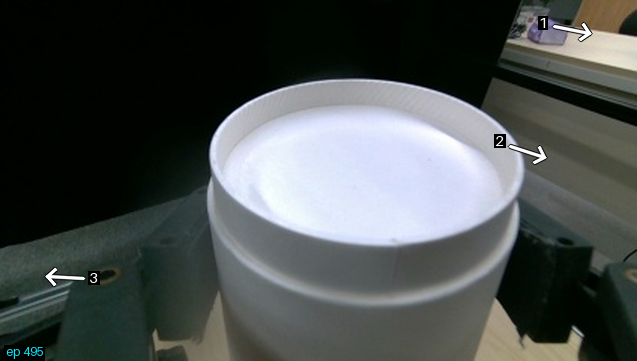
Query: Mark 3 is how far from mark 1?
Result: 2.61 m
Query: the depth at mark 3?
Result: 1.33 m
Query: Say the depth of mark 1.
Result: 1.51 m
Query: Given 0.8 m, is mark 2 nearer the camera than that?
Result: no
